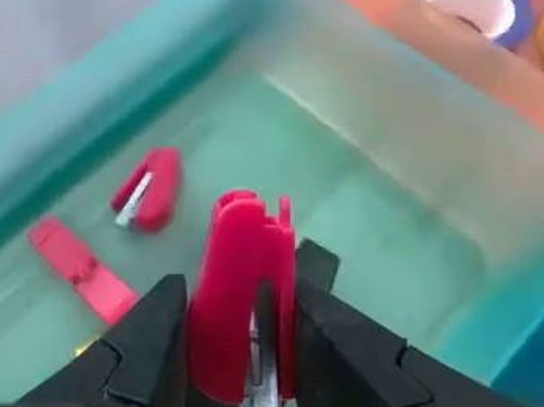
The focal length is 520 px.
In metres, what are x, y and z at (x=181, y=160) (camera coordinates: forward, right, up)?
(0.261, -0.047, 0.022)

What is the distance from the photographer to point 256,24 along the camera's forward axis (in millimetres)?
263

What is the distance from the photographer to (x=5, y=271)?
0.744 ft

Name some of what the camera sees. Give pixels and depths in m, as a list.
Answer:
- small red stapler (237, 295): 0.090 m

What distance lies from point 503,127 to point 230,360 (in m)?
0.162

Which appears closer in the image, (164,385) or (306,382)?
(164,385)

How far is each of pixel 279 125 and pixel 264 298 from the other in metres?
0.193

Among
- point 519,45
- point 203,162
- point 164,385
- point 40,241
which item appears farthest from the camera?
point 519,45

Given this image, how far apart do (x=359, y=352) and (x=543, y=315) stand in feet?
0.396

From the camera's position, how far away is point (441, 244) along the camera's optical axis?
25.6cm

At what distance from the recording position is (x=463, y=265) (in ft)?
0.829

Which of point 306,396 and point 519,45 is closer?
point 306,396

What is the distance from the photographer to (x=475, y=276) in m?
0.251

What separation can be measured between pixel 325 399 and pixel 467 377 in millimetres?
22

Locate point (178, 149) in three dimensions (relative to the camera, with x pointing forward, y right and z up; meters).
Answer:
(0.264, -0.049, 0.028)

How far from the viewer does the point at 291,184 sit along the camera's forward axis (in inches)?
10.34

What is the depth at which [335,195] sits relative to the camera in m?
0.262

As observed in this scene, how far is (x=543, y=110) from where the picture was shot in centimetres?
20.8
